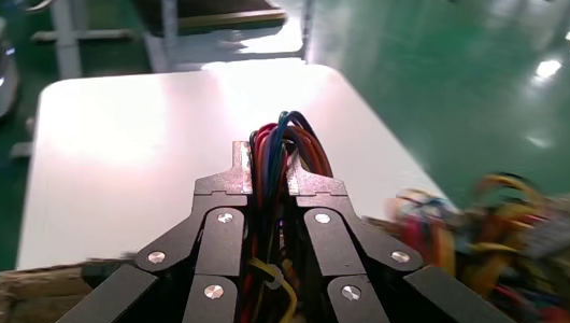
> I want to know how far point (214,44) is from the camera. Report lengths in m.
1.61 m
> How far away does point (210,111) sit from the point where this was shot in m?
0.80 m
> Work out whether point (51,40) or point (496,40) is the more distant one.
point (496,40)
